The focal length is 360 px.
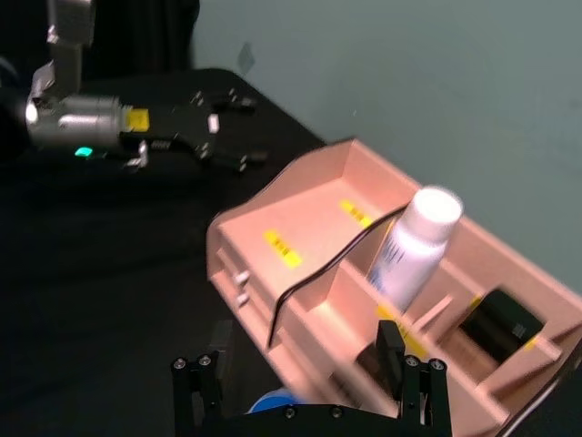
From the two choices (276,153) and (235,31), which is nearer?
(276,153)

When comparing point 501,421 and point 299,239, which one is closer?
point 501,421

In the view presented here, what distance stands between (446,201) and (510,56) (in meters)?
0.259

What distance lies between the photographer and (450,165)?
0.496 metres

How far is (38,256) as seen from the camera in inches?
15.41

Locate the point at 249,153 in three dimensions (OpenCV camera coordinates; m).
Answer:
(-0.043, -0.072, 0.393)

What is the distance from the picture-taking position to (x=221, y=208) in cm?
49.6

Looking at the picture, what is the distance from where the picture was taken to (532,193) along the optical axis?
423 mm

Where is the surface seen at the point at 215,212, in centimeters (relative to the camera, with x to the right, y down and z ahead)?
(-10.0, -0.8, 48.6)

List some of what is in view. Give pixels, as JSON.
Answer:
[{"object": "watermelon frost", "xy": [273, 401]}]

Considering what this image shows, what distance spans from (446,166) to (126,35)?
2.778 ft

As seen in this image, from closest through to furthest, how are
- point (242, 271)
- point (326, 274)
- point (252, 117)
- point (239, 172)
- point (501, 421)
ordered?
point (501, 421) < point (326, 274) < point (242, 271) < point (239, 172) < point (252, 117)

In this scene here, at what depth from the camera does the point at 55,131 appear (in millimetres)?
326

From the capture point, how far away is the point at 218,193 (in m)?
0.517

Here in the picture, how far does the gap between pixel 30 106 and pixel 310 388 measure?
1.167 ft

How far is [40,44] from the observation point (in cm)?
81.4

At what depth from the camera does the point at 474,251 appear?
331 millimetres

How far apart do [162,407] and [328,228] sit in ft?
0.735
